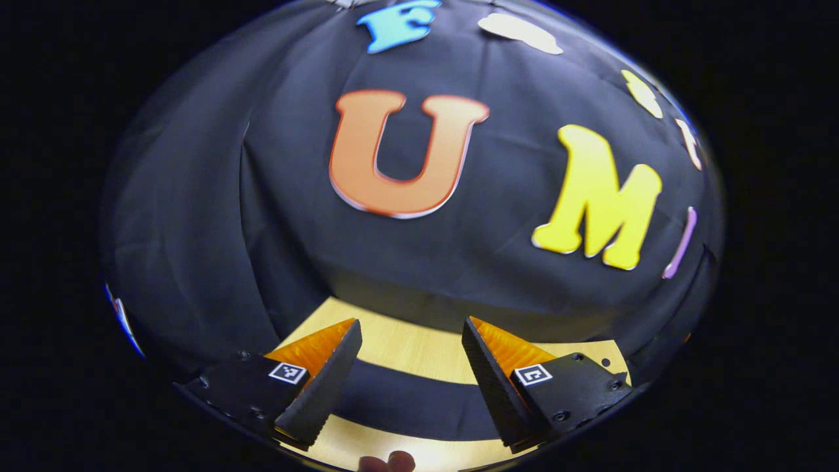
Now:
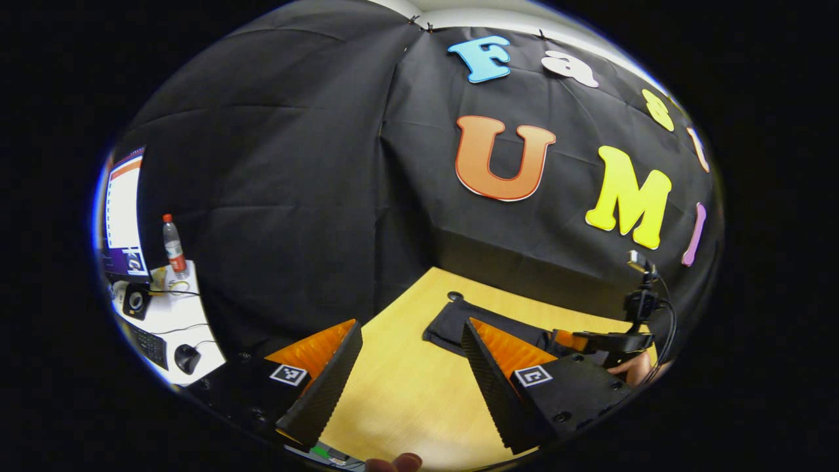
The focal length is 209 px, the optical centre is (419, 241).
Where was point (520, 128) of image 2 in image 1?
[429, 101]
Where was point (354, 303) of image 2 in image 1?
[258, 337]
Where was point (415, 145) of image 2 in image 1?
[282, 144]
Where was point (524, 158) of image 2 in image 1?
[433, 146]
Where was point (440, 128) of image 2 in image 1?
[312, 117]
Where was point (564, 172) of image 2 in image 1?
[500, 166]
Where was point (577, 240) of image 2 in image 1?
[519, 269]
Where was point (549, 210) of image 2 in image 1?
[474, 229]
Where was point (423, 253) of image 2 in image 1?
[312, 284]
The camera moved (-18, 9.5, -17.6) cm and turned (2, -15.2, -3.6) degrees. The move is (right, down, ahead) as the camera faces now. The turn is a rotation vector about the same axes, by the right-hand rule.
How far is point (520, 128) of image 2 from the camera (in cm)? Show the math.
Same point in image 1: (429, 101)
Lens distortion: too large to triangulate
Estimated depth ≈ 47.8 cm
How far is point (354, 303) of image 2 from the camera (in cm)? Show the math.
Same point in image 1: (258, 337)
Lens distortion: too large to triangulate
Estimated depth ≈ 79.3 cm
